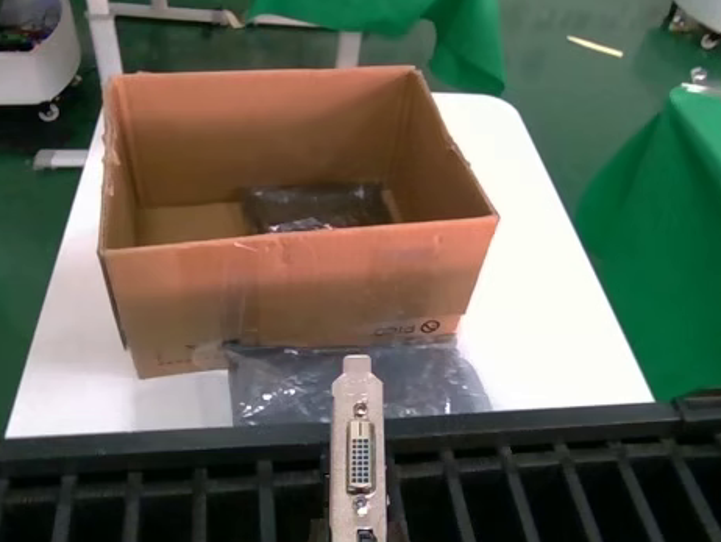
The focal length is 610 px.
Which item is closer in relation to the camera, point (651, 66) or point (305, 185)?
point (305, 185)

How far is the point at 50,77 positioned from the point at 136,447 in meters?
1.80

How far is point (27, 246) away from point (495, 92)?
128.6cm

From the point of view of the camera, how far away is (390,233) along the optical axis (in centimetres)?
47.2

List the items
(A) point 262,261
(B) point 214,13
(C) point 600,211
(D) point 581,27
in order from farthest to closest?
(D) point 581,27 > (B) point 214,13 > (C) point 600,211 > (A) point 262,261

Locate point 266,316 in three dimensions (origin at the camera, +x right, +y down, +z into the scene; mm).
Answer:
(-80, 38, 512)

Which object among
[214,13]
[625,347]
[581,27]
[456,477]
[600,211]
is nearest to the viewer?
[456,477]

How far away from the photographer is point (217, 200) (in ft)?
2.34

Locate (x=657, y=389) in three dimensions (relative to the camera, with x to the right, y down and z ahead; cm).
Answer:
(48.5, 19.5, 101.5)

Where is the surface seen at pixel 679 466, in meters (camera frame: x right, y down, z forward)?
(0.208, 0.128, 0.401)

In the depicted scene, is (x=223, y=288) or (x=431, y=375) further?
(x=431, y=375)

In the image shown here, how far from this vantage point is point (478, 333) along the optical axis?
0.63 metres

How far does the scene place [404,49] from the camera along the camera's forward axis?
249.9 cm

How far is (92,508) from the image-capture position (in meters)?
0.33

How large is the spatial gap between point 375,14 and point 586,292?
1039mm

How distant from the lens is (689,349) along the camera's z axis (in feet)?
3.13

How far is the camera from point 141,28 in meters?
2.43

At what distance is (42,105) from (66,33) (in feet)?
0.76

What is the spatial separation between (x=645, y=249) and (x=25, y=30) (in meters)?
1.88

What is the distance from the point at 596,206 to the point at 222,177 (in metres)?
0.83

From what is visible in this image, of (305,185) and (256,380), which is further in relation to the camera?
(305,185)

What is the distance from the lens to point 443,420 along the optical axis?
390mm

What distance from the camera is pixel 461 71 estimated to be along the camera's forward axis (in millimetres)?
1549
